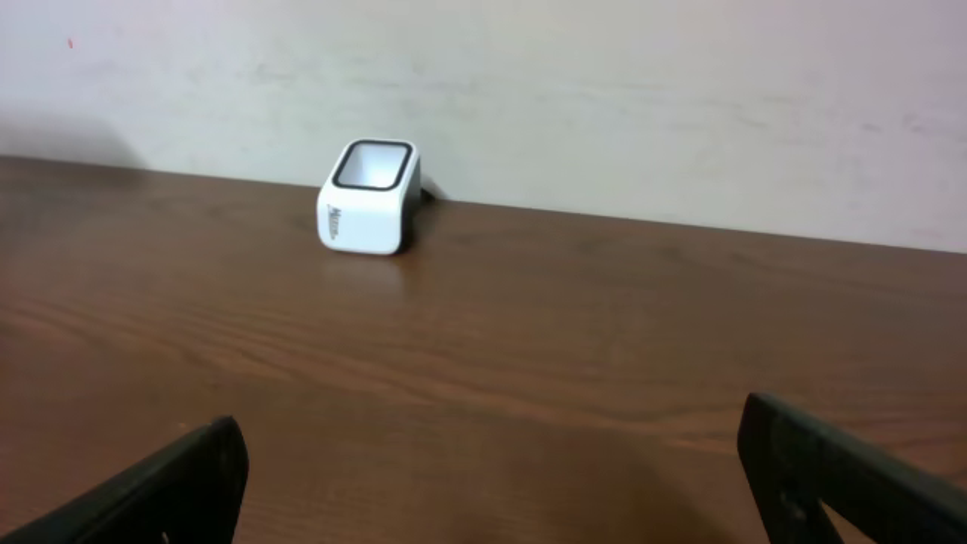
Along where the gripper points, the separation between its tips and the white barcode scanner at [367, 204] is 38.7 cm.
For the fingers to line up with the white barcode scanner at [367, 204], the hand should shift 11.1 cm left.
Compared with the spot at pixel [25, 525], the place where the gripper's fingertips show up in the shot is higher.
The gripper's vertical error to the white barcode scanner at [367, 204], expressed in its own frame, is 6.9 cm down.
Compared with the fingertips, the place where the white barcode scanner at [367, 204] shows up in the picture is higher.
